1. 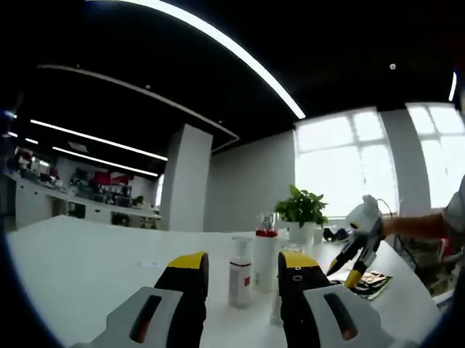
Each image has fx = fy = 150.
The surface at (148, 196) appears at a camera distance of 453cm.
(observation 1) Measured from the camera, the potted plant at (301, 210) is 90cm away.
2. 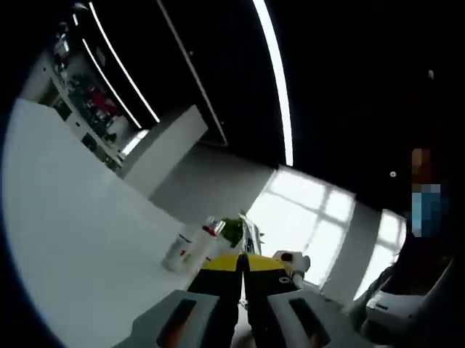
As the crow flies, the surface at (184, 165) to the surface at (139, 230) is 361cm.
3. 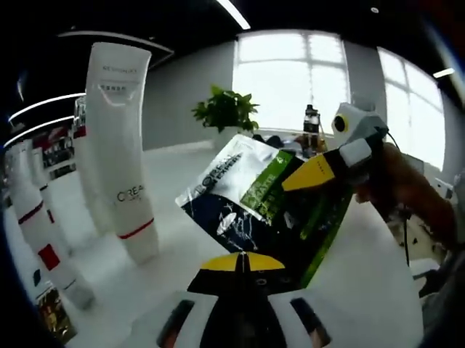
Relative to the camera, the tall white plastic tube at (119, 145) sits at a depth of 8cm.
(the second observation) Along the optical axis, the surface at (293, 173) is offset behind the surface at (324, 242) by 88cm.
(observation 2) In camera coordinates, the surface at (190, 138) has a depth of 308cm.
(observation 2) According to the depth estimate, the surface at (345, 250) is 186cm from the camera.
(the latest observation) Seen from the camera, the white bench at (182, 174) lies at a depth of 37cm.
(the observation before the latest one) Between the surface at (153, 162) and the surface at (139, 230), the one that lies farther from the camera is the surface at (153, 162).
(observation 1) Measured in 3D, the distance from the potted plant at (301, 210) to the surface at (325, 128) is 213cm.
